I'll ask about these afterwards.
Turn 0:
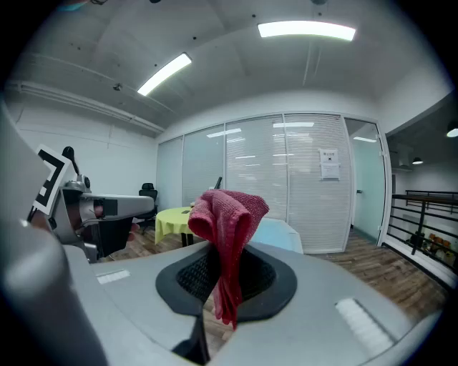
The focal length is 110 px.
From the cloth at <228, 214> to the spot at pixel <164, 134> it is 3.83 m.
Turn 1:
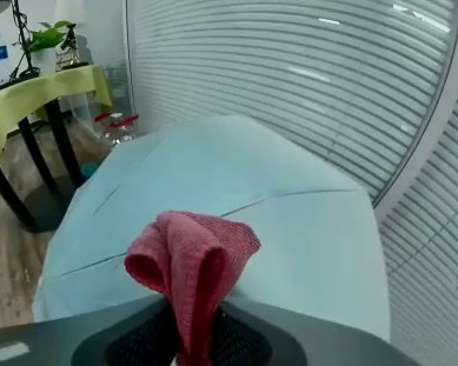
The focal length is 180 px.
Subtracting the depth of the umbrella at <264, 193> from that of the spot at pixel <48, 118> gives 0.39 m.
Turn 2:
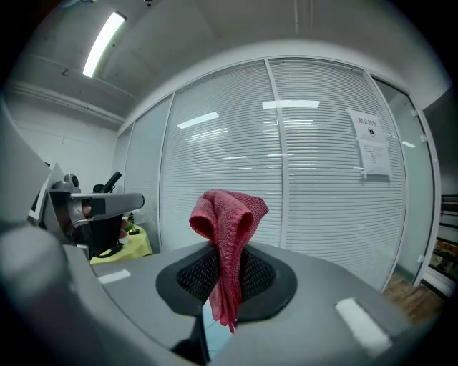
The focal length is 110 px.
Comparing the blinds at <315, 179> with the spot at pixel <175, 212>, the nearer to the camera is the blinds at <315, 179>.
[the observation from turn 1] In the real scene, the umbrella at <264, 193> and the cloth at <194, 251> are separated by 0.14 m, point to point.
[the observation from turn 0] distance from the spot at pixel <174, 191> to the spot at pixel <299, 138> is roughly 3.04 m
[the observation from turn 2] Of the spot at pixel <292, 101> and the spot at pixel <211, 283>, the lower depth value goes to the spot at pixel <211, 283>.
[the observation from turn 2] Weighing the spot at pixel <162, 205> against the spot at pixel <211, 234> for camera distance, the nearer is the spot at pixel <211, 234>.
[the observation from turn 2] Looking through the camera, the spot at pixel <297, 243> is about 0.59 m away.
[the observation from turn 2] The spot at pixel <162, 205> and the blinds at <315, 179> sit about 1.37 m from each other.
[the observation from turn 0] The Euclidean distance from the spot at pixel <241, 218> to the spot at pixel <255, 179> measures 1.90 m.
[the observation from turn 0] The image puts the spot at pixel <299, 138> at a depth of 1.63 m.
